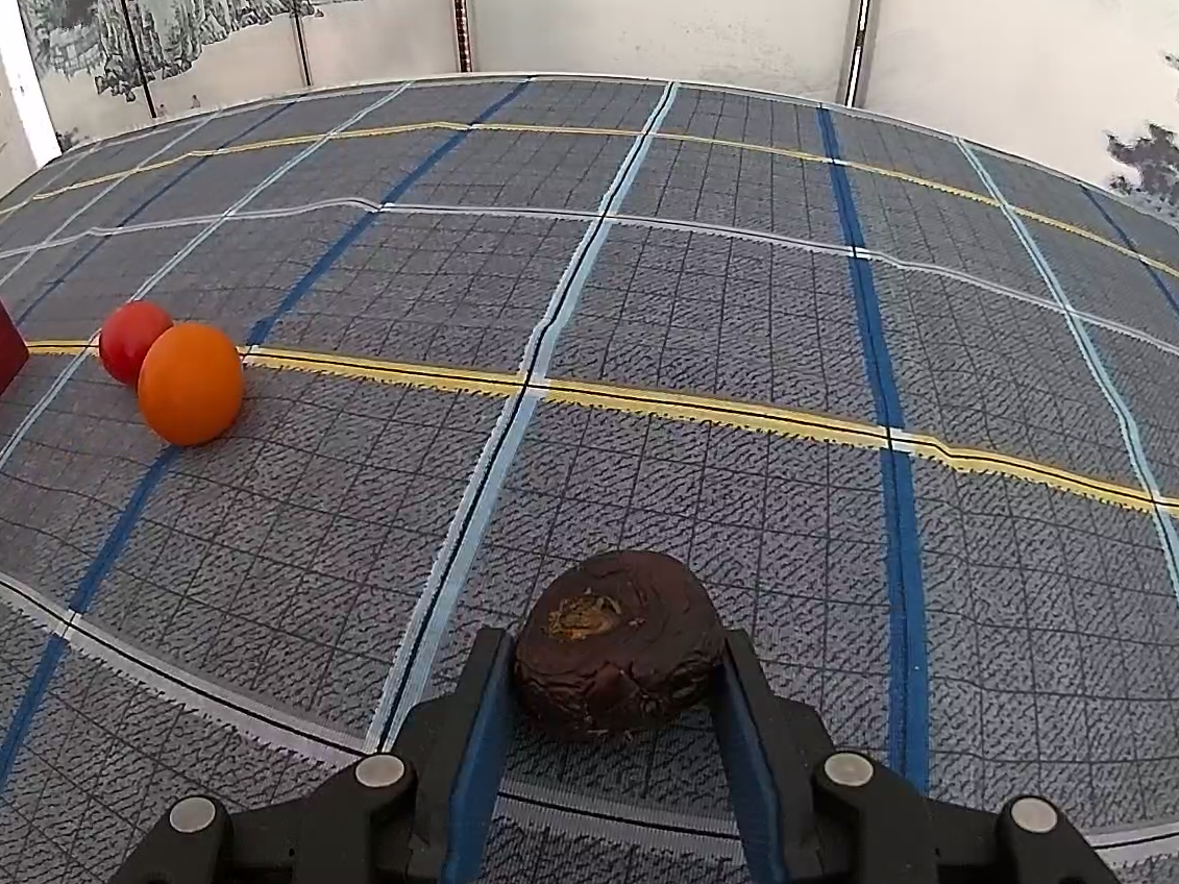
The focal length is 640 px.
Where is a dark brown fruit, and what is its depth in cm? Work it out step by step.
Location: (617, 645)
Edge pixels: (515, 655), (722, 628)
Apparent size = √((722 − 515)² + (655 − 628)²) = 209 px
Physical size ≈ 3.6 cm
Distance = focal length × physical size / apparent size = 640 × 3.6 / 209 = 11.0 cm
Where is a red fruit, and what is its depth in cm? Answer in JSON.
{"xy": [137, 325], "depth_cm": 17.4}
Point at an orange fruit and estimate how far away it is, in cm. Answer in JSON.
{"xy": [189, 387], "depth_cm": 15.3}
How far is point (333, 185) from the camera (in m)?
0.285
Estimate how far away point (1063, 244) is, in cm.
26.5
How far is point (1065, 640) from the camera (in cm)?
12.6
